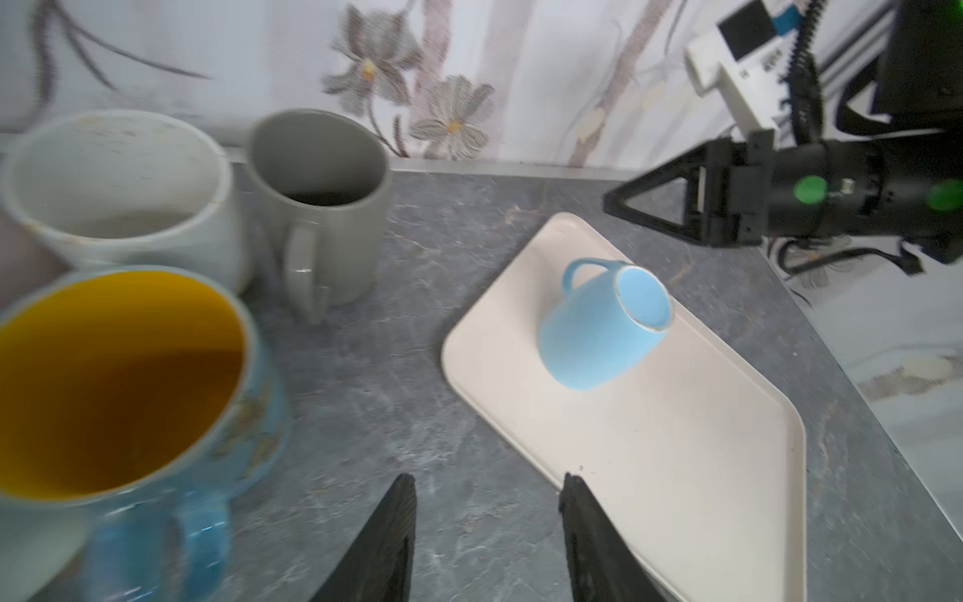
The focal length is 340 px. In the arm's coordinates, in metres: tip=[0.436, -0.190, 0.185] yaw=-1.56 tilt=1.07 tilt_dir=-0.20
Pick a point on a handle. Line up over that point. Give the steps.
Handle: at (309, 293)
Where the gripper would land: (398, 509)
Error right in the picture ~ -0.077 m
Error up in the picture ~ 0.100 m
Picture right, in the arm's axes = (cos(yaw), sin(yaw)) = (cos(-1.56), sin(-1.56)) = (0.011, -1.000)
Picture up, in the arm's axes = (-sin(yaw), cos(yaw)) = (1.000, 0.011)
Move = error right * picture right + error up * picture up = -0.077 * (0.011, -1.000) + 0.100 * (1.000, 0.011) = (0.099, 0.078) m
Target = tip + move = (0.436, -0.190) + (0.099, 0.078) = (0.535, -0.112) m
Distance to move = sqrt(0.099**2 + 0.078**2) = 0.126 m
Lined up already (within 0.02 m)? 0.126 >= 0.02, so no
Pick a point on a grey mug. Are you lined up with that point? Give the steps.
Grey mug: at (316, 161)
Where the gripper would land: (398, 509)
Error right in the picture ~ -0.096 m
Error up in the picture ~ 0.193 m
Picture right, in the arm's axes = (cos(yaw), sin(yaw)) = (cos(-1.56), sin(-1.56)) = (0.011, -1.000)
Picture up, in the arm's axes = (-sin(yaw), cos(yaw)) = (1.000, 0.011)
Move = error right * picture right + error up * picture up = -0.096 * (0.011, -1.000) + 0.193 * (1.000, 0.011) = (0.192, 0.098) m
Target = tip + move = (0.436, -0.190) + (0.192, 0.098) = (0.628, -0.092) m
Distance to move = sqrt(0.192**2 + 0.098**2) = 0.216 m
Lined up (within 0.02 m)? 0.216 >= 0.02, so no
